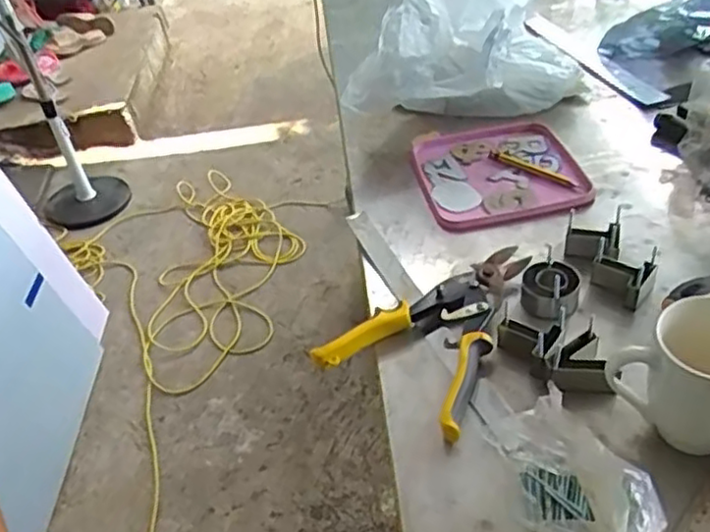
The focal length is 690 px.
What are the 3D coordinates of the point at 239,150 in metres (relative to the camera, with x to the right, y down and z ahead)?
(-0.391, -0.390, 2.341)

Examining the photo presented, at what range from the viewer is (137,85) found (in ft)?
8.841

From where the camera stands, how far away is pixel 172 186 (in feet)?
7.609

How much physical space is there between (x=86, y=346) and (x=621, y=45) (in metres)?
1.342

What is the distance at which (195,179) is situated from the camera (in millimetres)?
2321

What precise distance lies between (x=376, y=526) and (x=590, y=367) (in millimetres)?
875

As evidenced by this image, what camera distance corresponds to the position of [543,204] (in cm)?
79.4

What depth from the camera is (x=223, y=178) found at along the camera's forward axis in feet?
7.451

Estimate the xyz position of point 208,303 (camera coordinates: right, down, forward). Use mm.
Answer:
(-396, 102, 1878)

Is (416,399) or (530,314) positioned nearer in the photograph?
(416,399)

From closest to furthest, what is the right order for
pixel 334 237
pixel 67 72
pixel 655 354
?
pixel 655 354, pixel 334 237, pixel 67 72

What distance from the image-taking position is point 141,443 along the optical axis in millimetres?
1566

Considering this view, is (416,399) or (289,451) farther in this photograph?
(289,451)

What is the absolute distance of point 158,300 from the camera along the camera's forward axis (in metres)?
1.906

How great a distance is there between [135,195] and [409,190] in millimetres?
1703

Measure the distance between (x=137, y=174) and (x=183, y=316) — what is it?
0.751 m

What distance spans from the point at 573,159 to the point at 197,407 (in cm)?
110.7

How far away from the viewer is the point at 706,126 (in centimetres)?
81.6

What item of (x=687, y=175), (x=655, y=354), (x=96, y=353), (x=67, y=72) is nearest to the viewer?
(x=655, y=354)

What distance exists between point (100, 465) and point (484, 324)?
116.0 cm

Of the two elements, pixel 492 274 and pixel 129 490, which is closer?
pixel 492 274

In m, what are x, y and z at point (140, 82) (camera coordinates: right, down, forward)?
(-0.837, -0.717, 2.719)

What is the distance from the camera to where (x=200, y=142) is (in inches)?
96.73
